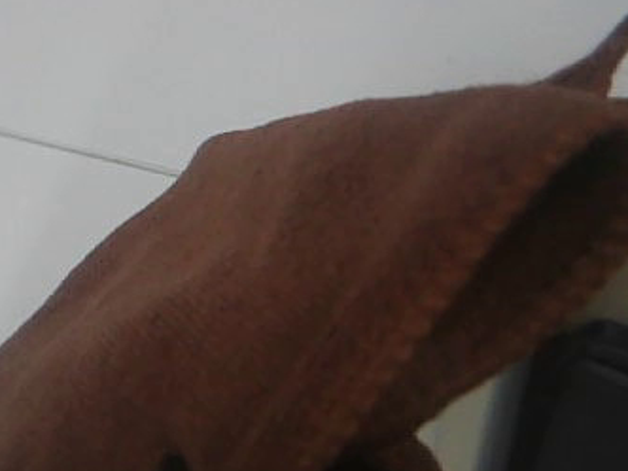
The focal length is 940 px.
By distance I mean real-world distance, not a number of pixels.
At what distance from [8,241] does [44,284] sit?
3.7 centimetres

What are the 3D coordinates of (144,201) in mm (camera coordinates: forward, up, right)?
(584, 21, -105)

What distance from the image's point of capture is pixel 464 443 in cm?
53.0

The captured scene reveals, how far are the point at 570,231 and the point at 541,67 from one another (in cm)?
59.0

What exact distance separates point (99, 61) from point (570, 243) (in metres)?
0.569

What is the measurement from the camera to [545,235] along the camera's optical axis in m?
0.097

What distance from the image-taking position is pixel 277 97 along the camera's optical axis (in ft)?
2.063

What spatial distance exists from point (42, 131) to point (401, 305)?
540 millimetres

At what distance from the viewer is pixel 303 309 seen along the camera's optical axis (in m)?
0.105

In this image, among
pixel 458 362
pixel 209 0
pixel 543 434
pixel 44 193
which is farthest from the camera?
pixel 209 0

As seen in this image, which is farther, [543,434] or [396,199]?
[543,434]

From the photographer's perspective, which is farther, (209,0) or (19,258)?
(209,0)

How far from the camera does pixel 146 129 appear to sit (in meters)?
0.607

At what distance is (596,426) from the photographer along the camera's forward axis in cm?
49.2

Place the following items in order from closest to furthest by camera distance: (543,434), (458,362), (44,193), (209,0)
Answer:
1. (458,362)
2. (543,434)
3. (44,193)
4. (209,0)

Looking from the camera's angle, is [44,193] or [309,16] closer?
[44,193]

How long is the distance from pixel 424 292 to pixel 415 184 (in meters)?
0.012

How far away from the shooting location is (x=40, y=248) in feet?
1.845

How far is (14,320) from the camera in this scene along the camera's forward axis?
0.540 m

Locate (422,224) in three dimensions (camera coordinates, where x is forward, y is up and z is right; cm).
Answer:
(9.8, 0.1, 1.1)

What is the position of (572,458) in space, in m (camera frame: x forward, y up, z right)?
(0.485, -0.112, 0.128)

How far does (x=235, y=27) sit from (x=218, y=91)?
54 mm

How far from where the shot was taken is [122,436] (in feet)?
0.393
